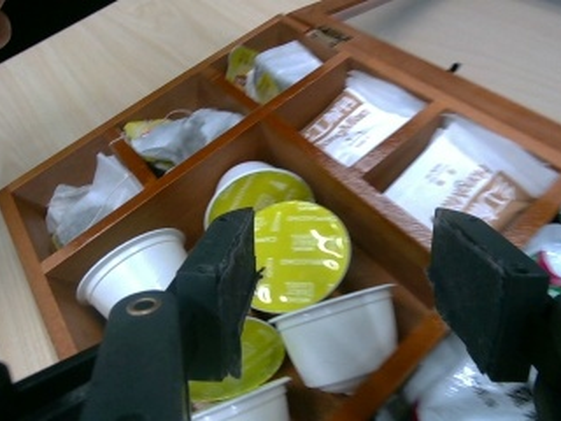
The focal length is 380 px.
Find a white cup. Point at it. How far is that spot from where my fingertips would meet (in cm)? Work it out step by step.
Where the fingertips would meet: at (341, 232), depth ≈ 11.2 cm
White cup: at (339, 334), depth ≈ 13.0 cm
Ahead = object depth - fingertip depth = 13.0 - 11.2 = 1.8 cm
Right of the fingertips ≈ 0.1 cm
Down from the fingertips ≈ 3.6 cm
Straight-line distance = √(ahead² + right² + down²) = √(1.8² + 0.1² + 3.6²) = 4.0 cm
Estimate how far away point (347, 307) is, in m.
0.132
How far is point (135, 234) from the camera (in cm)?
17.9
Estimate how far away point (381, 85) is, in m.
0.198
